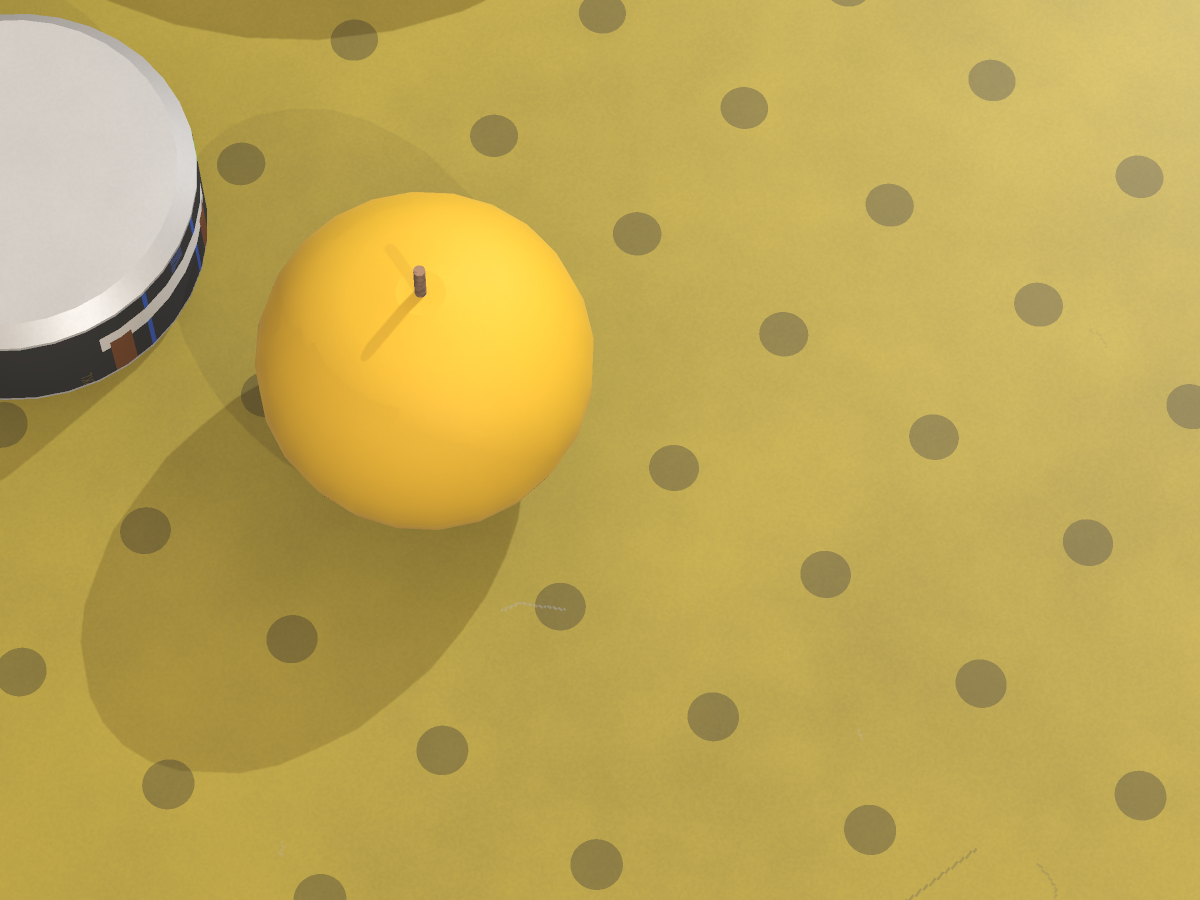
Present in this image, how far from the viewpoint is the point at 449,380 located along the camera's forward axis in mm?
706

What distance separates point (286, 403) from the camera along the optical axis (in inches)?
28.31

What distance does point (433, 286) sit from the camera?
710 mm

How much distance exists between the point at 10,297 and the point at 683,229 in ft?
0.518

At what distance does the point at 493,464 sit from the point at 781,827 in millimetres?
102

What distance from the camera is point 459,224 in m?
0.720

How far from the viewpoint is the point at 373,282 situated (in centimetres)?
71.1

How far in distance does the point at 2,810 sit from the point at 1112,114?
30.6 centimetres

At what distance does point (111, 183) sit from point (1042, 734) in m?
0.240

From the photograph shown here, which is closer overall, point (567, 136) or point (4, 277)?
point (4, 277)

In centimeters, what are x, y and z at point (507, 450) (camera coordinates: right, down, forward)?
(-2.0, 0.0, 71.5)

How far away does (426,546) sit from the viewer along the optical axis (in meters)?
0.760

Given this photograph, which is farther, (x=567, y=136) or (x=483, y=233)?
(x=567, y=136)

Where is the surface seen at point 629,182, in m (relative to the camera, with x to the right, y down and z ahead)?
(0.007, -0.063, 0.797)

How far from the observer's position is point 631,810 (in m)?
0.736

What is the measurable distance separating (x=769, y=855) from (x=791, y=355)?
12.0 centimetres

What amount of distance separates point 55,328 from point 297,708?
0.099m

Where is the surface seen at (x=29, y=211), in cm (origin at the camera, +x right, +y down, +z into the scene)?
(-12.7, -5.3, 75.2)

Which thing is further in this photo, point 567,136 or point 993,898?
point 567,136

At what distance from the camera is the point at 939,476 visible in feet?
2.522

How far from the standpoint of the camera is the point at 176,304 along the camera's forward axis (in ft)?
2.530
